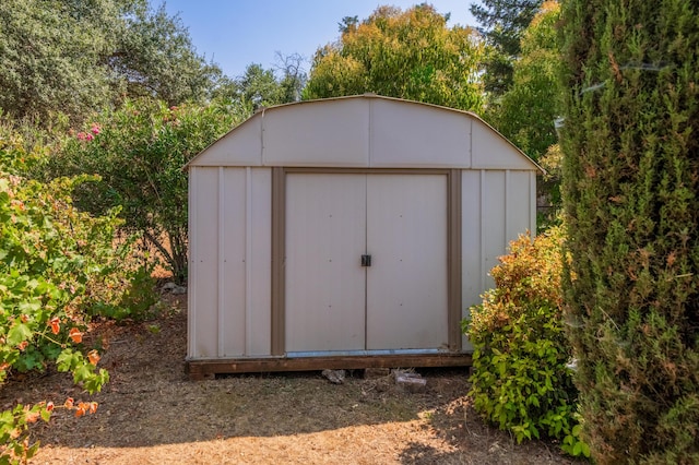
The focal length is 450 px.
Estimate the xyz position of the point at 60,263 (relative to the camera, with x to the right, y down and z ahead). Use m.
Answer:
(-2.12, 0.23, 3.28)

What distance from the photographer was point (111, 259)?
15.5 feet

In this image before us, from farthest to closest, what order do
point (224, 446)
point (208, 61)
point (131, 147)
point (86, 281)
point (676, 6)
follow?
point (208, 61)
point (131, 147)
point (86, 281)
point (224, 446)
point (676, 6)

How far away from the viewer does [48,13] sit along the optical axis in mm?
11477

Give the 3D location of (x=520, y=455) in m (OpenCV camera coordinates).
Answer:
(1.09, 1.43, 2.87)

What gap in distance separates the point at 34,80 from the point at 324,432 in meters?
12.1

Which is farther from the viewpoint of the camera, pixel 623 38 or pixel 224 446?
pixel 224 446

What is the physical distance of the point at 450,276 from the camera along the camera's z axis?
418 cm

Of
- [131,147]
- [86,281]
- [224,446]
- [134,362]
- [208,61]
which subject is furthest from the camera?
[208,61]

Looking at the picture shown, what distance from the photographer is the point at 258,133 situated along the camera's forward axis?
391 centimetres

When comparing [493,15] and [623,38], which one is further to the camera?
[493,15]

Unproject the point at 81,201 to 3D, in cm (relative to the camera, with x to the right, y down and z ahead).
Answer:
(-388, -45, 648)

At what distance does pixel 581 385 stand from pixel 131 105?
21.8ft

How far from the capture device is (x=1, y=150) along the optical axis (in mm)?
3242

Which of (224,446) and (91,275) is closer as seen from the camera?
(224,446)

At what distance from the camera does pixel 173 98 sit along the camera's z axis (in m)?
14.9

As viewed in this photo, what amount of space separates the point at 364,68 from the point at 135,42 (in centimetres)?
797

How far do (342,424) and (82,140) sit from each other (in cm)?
565

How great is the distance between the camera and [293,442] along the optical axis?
3025 millimetres

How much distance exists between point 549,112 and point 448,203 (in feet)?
17.4

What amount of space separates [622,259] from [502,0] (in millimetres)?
19695

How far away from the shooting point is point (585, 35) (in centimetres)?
183

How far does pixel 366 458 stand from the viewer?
112 inches
